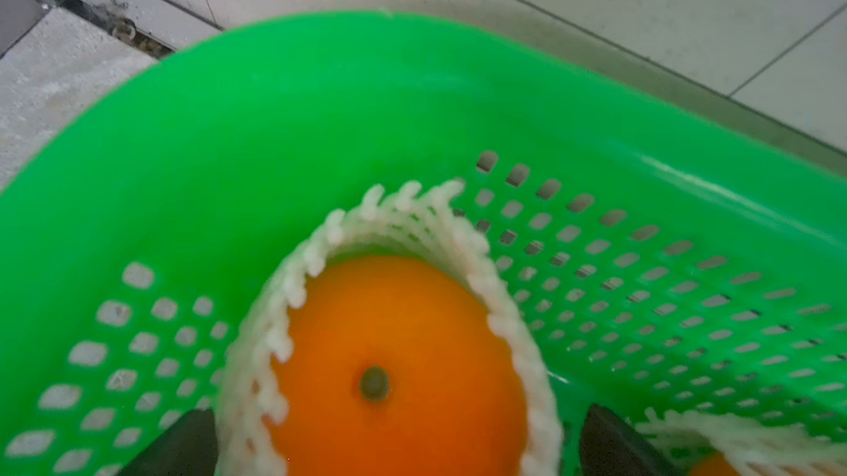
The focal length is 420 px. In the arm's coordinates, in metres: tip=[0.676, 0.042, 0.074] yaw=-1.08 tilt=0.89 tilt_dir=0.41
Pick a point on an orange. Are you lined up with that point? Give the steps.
Orange: pixel (386, 396)
Spot straight below the gripper: (401, 419)
Offset right in the picture ≈ -0.004 m
Offset up in the picture ≈ 0.005 m
Picture right, in the arm's axes = (cos(yaw), sin(yaw)) = (cos(-1.08), sin(-1.08)) = (0.471, -0.882)
Picture up, in the arm's axes = (-sin(yaw), cos(yaw)) = (0.882, 0.471)
Move = offset right × picture right + offset up × picture up = -0.004 × (0.471, -0.882) + 0.005 × (0.882, 0.471) = (0.003, 0.006) m
Goal = tip + move = (0.676, 0.042) + (0.003, 0.006) = (0.679, 0.048) m
Length of the move = √(0.003² + 0.006²) = 0.007 m
Lined up (within 0.02 m)? 0.007 < 0.02, so yes
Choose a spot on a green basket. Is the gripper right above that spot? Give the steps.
Green basket: pixel (271, 132)
Spot straight below the gripper: (401, 419)
Offset right in the picture ≈ -0.029 m
Offset up in the picture ≈ 0.051 m
Picture right, in the arm's axes = (cos(yaw), sin(yaw)) = (cos(-1.08), sin(-1.08)) = (0.471, -0.882)
Picture up, in the arm's axes = (-sin(yaw), cos(yaw)) = (0.882, 0.471)
Move = offset right × picture right + offset up × picture up = -0.029 × (0.471, -0.882) + 0.051 × (0.882, 0.471) = (0.031, 0.050) m
Goal = tip + move = (0.676, 0.042) + (0.031, 0.050) = (0.707, 0.092) m
Length of the move = √(0.031² + 0.050²) = 0.059 m
Lined up (within 0.02 m)? 0.059 ≥ 0.02, so no
